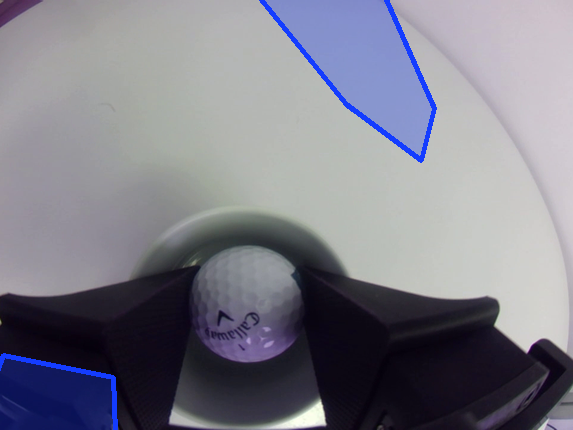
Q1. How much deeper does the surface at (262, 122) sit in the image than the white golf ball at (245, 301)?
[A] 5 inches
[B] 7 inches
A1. A

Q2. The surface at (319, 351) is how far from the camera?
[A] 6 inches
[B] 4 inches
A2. B

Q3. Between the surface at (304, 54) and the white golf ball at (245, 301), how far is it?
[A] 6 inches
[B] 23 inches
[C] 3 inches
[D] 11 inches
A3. D

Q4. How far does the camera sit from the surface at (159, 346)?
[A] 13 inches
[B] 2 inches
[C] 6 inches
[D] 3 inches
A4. D

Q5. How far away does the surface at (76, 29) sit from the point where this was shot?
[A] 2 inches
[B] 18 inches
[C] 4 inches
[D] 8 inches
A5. D

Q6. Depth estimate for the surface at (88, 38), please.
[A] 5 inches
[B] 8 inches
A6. B

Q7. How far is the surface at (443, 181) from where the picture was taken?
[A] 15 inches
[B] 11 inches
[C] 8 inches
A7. B

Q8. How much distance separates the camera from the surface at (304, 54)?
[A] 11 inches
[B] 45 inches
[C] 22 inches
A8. A

